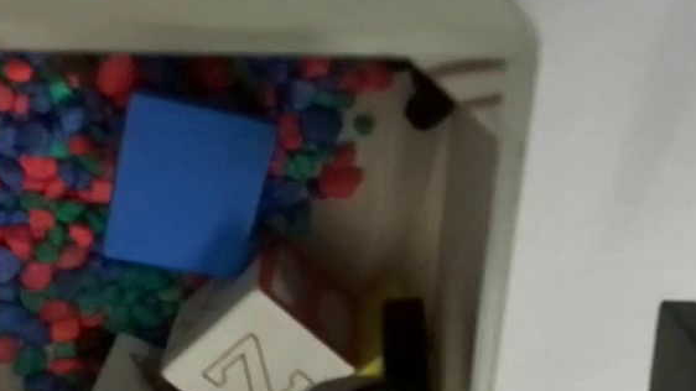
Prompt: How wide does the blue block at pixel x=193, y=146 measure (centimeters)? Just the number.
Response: 2.9

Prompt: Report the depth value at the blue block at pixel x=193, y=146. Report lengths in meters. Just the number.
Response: 0.179

